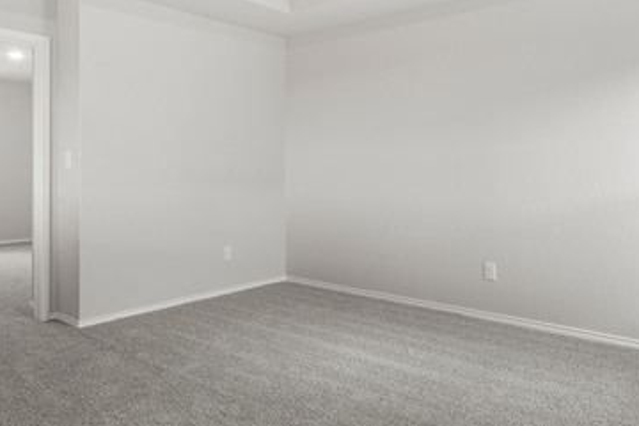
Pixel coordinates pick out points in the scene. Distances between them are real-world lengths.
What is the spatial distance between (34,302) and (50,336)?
20.1 inches

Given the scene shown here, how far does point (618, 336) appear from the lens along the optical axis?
3.67 m

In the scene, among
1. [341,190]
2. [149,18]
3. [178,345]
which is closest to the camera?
[178,345]

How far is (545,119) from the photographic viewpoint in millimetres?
3837

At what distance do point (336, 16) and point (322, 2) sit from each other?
0.36 metres

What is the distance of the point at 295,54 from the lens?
5.16m

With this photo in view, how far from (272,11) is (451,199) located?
1.97m

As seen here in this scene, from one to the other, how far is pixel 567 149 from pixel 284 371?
227cm

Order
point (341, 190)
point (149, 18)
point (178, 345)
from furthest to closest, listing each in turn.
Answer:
1. point (341, 190)
2. point (149, 18)
3. point (178, 345)

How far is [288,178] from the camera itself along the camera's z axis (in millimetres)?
5296

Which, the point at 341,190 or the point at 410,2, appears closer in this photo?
the point at 410,2

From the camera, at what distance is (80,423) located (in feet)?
7.82

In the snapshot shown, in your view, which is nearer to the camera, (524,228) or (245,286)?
(524,228)

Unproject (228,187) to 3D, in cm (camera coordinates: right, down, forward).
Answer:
(-78, -22, 477)

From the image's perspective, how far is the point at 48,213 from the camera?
12.7ft

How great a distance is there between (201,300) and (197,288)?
11cm

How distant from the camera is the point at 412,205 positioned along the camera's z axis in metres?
4.50

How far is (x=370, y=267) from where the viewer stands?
15.7 feet

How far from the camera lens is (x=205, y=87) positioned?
4.51 m

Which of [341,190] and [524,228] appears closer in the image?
[524,228]

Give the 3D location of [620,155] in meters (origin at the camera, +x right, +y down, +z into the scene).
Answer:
(1.80, -0.36, 3.57)

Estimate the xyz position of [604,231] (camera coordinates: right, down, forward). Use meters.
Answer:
(1.74, 0.10, 3.67)

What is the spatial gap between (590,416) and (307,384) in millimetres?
1243
